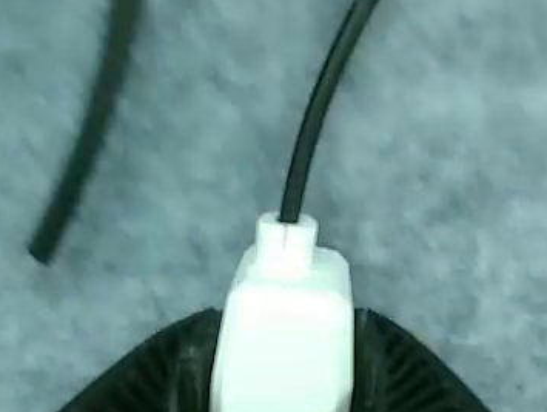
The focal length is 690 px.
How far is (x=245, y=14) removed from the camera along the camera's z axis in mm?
108

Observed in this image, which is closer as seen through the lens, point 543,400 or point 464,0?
point 464,0

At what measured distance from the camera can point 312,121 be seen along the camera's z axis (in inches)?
4.26

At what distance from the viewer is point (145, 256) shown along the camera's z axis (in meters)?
0.126

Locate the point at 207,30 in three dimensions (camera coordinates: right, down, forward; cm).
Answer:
(-1.0, -2.8, 10.9)

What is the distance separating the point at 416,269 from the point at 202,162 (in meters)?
0.042

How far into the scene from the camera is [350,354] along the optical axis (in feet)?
0.359

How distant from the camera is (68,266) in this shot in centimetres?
12.8

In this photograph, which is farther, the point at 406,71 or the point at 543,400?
the point at 543,400

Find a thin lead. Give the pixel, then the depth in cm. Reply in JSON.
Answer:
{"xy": [335, 68], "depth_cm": 10.7}

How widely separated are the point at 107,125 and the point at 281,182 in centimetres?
3.0

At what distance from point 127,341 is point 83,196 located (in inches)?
1.18

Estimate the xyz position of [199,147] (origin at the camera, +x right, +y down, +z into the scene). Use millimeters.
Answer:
(-12, -10, 117)

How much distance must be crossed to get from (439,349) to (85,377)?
69 millimetres

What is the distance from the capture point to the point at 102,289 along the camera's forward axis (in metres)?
0.129

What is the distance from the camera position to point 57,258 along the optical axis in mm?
127

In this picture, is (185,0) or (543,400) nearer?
(185,0)

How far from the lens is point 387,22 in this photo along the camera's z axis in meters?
0.107
